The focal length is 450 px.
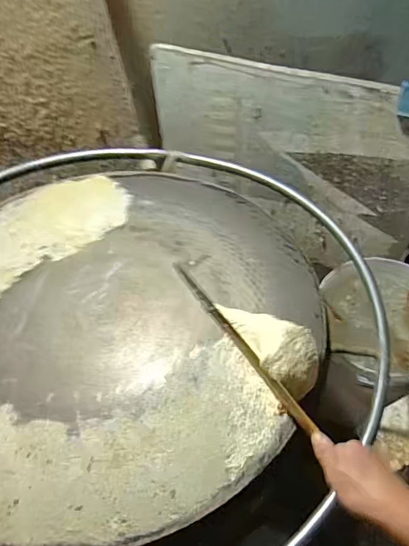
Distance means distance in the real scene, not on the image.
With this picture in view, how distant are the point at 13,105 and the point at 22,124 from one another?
0.04m

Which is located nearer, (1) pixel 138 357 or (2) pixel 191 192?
(1) pixel 138 357

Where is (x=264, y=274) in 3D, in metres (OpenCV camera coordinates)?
(0.096, 0.006, 0.714)

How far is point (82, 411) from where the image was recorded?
59.4cm

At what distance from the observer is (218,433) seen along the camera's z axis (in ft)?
1.83

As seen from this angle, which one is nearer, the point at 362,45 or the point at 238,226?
the point at 238,226

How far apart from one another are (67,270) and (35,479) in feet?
1.06

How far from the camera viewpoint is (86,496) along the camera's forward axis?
1.727 feet

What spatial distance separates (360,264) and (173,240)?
0.32m

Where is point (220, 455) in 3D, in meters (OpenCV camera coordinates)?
(0.020, 0.227, 0.537)

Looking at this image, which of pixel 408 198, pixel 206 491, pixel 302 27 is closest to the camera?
pixel 206 491

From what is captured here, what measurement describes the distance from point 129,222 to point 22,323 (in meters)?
0.24

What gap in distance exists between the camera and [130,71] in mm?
1010

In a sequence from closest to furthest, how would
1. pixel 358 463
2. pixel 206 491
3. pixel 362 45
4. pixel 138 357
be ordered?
pixel 358 463, pixel 206 491, pixel 138 357, pixel 362 45

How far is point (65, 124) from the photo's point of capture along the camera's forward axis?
3.463 feet

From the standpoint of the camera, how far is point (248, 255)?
0.74 meters

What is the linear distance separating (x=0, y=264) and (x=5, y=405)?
0.800ft

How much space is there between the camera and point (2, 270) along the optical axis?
0.76 m

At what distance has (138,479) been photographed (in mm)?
533

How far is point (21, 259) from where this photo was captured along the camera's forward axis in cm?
77.8

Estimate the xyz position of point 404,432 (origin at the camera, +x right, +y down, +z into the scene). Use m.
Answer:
(0.345, 0.276, 0.714)

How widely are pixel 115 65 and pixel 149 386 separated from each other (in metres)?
0.65

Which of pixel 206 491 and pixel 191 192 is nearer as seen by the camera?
pixel 206 491
